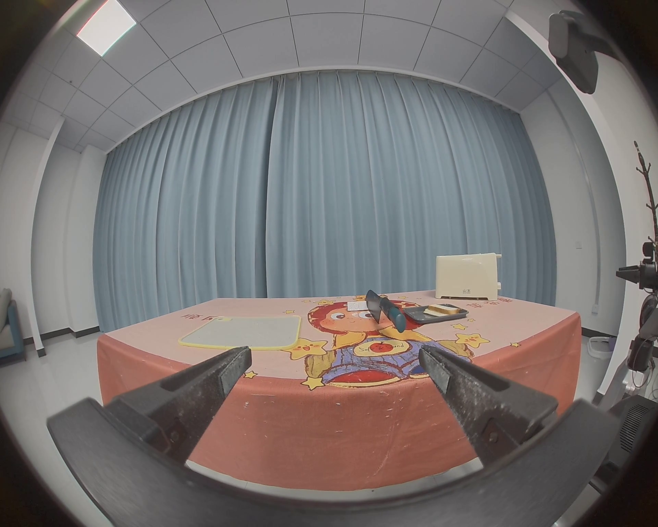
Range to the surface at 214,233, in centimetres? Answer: Around 128.7 cm.
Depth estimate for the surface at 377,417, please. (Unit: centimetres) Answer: 17.6 cm.
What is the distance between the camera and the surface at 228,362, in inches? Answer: Its depth is about 3.1 in.
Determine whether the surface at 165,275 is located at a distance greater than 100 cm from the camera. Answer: yes
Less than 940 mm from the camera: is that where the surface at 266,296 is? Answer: no
